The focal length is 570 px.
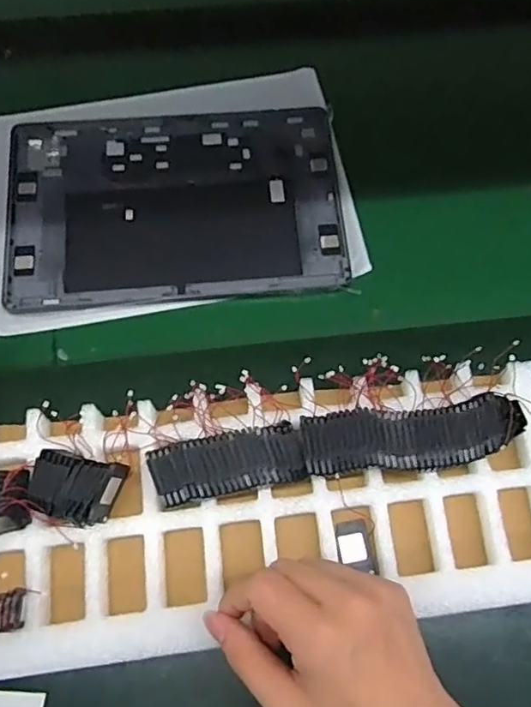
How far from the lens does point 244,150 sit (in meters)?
0.48

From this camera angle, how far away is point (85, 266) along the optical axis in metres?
0.44

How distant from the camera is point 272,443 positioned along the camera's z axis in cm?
33.1

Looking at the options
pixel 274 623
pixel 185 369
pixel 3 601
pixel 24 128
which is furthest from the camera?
pixel 24 128

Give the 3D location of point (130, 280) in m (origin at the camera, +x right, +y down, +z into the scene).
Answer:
(-0.100, -0.053, 0.439)

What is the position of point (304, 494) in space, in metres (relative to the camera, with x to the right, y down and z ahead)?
(0.025, 0.089, 0.347)

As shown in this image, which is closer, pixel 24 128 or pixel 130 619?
pixel 130 619

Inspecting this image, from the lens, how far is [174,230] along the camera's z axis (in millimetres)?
457

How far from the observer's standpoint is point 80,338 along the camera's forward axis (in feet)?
1.39

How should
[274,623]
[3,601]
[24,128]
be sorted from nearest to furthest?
[274,623]
[3,601]
[24,128]

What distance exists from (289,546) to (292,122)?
342mm

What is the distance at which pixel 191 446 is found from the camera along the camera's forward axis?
0.34 m

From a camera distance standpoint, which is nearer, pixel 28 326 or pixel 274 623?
pixel 274 623

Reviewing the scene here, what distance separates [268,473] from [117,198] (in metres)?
0.26

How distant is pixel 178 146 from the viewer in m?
0.49

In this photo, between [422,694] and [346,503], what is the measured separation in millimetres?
113

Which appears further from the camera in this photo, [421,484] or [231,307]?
[231,307]

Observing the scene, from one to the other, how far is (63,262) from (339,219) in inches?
8.34

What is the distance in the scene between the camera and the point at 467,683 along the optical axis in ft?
1.05

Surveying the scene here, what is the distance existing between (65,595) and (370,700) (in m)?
0.20

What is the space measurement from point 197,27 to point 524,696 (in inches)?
24.13

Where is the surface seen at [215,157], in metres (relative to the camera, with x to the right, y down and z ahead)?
(-0.040, -0.157, 0.483)

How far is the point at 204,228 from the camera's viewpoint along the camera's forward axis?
457mm
